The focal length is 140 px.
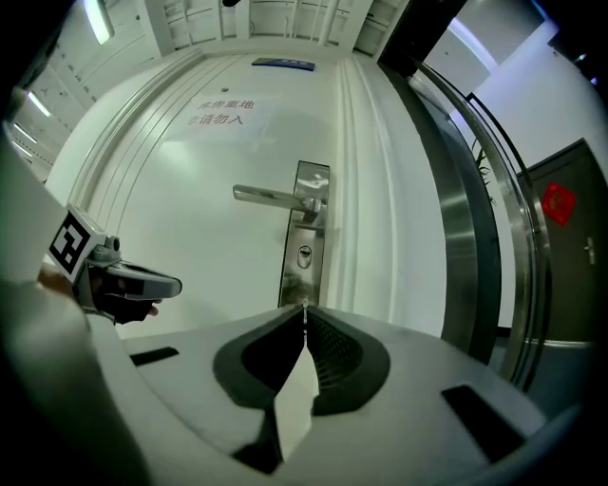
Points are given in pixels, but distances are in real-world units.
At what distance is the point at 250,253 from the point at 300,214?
0.375 feet

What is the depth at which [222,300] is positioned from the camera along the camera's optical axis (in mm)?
221

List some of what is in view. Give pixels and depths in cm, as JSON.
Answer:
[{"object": "keyhole", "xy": [304, 254], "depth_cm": 24.4}, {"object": "lever handle", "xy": [271, 196], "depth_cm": 19.6}, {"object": "lock plate", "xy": [306, 223], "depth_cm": 25.3}]

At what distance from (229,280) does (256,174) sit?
21.5 centimetres

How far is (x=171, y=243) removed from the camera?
22.1cm

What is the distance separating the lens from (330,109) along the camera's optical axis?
13.74 inches

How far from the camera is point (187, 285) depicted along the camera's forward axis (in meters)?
0.214

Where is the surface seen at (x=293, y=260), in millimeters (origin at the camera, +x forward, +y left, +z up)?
(240, 20, -35)

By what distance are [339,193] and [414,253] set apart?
0.200 meters

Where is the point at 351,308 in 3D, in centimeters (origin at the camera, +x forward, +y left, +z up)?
(21.0, -7.5, -10.9)

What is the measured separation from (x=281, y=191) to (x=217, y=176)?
0.146 m

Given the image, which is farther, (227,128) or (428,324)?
(227,128)

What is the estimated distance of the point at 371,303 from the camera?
8.19 inches

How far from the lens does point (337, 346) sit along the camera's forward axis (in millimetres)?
72

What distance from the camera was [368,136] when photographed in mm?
278

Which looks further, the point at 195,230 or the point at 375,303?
the point at 195,230

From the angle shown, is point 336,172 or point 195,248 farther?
point 336,172

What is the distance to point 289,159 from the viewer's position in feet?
0.951
